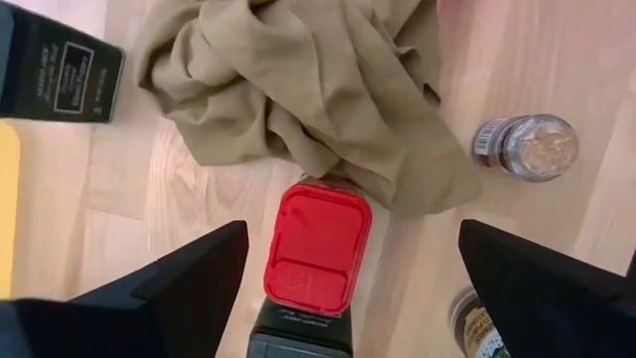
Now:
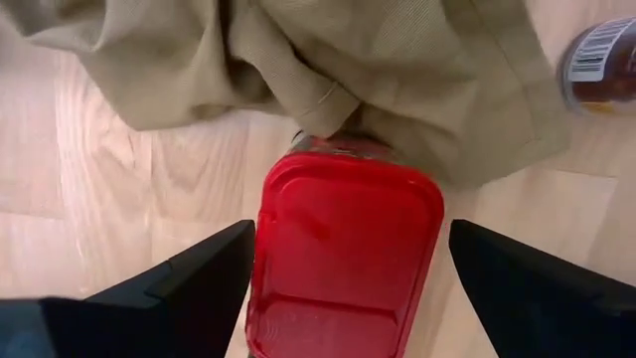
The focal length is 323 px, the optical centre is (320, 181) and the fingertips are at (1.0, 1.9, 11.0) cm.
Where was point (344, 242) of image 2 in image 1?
[319, 231]
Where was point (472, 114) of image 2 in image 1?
[402, 170]
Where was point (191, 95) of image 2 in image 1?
[243, 149]
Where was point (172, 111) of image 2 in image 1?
[229, 157]
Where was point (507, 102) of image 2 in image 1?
[431, 164]
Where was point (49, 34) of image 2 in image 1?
[175, 114]
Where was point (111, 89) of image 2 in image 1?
[193, 140]
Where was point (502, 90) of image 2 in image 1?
[426, 157]
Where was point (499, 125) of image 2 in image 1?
[426, 177]
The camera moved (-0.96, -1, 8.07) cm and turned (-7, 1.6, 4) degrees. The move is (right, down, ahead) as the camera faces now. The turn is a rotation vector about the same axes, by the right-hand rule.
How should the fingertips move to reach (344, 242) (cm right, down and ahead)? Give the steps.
In image 1: (319, 231)
Lens distortion: small
Corrected for the turn = (319, 231) rotated by (7, -1.6, -4) degrees = (312, 191)
Parallax in y = 191 - 242 = -51 px
Pixels from centre = 191 - 181 = 10 px
Depth = (focal length * move down - pixels from centre * move ahead) / parallax = (323 * (-1) - 10 * 8.07) / (-51) = (-323 - 80.7) / (-51) = -403.7 / (-51) = 7.9 cm
Right of the camera = (x - centre x) * depth / focal length = (344 - 320) * 7.9 / 323 = 0.6 cm
Down from the camera = (y - centre y) * depth / focal length = (242 - 181) * 7.9 / 323 = 1.5 cm
From the fingertips = (right, down, depth) - fingertips = (0.6, 1.5, 7.9) - (1.0, 1.9, 11.0) = (-0.4, -0.4, -3.1) cm
If I closed now, would that point be between the fingertips? maybe
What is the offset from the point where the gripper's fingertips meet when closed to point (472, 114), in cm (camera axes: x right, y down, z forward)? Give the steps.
In image 1: (402, 170)
Lens distortion: small
Corrected for the turn = (402, 170) rotated by (7, -1.6, -4) degrees = (391, 125)
Parallax in x = 391 - 472 = -81 px
Pixels from centre = 391 - 320 = 71 px
Depth = (focal length * move right - pixels from centre * move ahead) / parallax = (323 * (-0.96) - 71 * 8.07) / (-81) = (-310.08 - 572.97) / (-81) = -883.05 / (-81) = 10.9 cm
Right of the camera = (x - centre x) * depth / focal length = (472 - 320) * 10.9 / 323 = 5.1 cm
Down from the camera = (y - centre y) * depth / focal length = (114 - 181) * 10.9 / 323 = -2.3 cm
From the fingertips = (right, down, depth) - fingertips = (5.1, -2.3, 10.9) - (1.0, 1.9, 11.0) = (4.1, -4.2, -0.1) cm
If I closed now, would that point be between the fingertips? no
